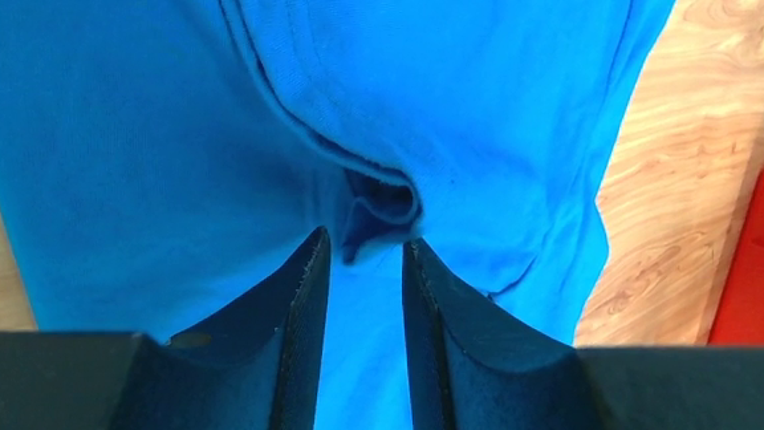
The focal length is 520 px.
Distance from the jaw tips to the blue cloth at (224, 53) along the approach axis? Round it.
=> Approximately 2 centimeters.
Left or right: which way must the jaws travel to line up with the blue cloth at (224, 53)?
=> Should be left.
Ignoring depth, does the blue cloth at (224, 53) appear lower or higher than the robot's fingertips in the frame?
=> The blue cloth at (224, 53) is higher in the frame.
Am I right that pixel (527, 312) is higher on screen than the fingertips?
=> No.
